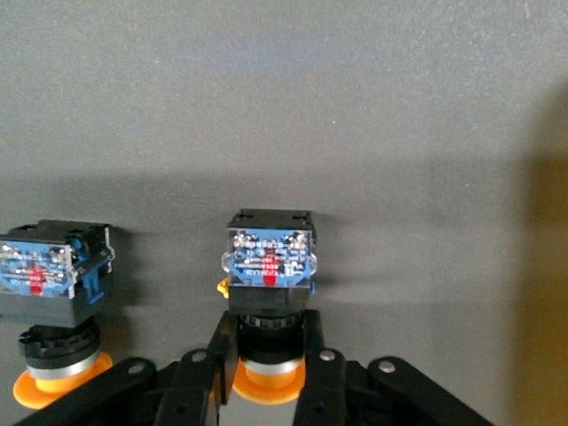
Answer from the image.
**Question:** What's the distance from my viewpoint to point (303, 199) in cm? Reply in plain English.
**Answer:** The depth is 15.4cm.

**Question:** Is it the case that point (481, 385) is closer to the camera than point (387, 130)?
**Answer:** No.

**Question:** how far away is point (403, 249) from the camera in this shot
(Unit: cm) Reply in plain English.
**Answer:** Point (403, 249) sits about 15.9cm away.

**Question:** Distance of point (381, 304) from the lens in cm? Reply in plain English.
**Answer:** About 16.7cm.

